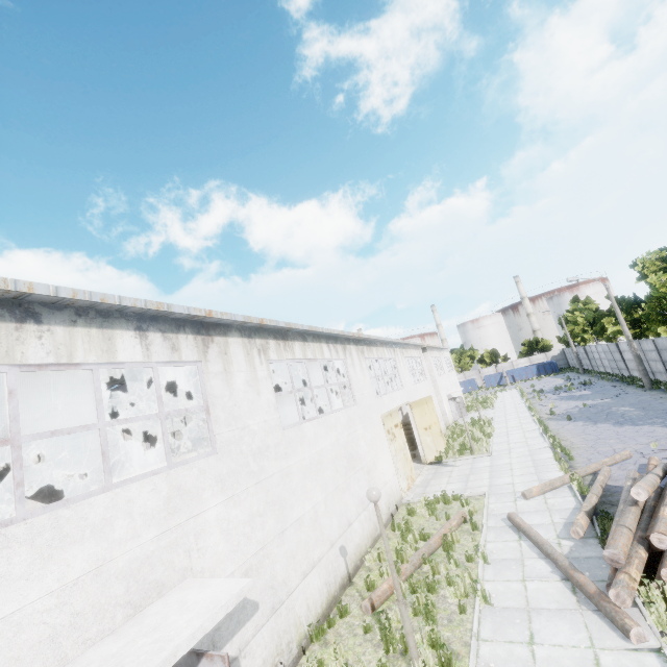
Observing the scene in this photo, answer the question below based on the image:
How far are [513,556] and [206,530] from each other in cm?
837

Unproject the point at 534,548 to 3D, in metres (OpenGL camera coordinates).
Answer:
(5.67, -6.08, -9.42)

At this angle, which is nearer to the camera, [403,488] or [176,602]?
[176,602]

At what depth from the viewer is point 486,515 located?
12.0m

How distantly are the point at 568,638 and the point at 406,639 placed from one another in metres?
3.06

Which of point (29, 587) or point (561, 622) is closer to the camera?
point (29, 587)

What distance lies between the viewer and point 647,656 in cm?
562

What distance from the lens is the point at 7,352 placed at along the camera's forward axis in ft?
15.3

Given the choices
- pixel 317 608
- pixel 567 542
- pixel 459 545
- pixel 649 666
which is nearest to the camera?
pixel 649 666

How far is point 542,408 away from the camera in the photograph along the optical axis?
29.8m

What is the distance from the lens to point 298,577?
825 cm

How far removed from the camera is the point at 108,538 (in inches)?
199

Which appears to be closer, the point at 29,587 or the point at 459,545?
the point at 29,587

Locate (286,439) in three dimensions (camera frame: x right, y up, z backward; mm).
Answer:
(-1346, -3003, -9469)

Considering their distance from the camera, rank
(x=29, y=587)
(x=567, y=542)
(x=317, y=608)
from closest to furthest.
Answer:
(x=29, y=587) < (x=317, y=608) < (x=567, y=542)

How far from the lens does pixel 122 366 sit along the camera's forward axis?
6.09m

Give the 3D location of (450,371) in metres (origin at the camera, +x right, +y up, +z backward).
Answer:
(15.19, -4.93, -43.22)

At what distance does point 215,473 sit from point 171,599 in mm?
2184

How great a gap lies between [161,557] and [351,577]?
6.84m

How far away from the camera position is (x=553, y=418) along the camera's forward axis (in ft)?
80.9

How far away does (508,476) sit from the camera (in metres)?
15.4

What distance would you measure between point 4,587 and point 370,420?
12.6m

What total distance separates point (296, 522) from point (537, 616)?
18.5ft
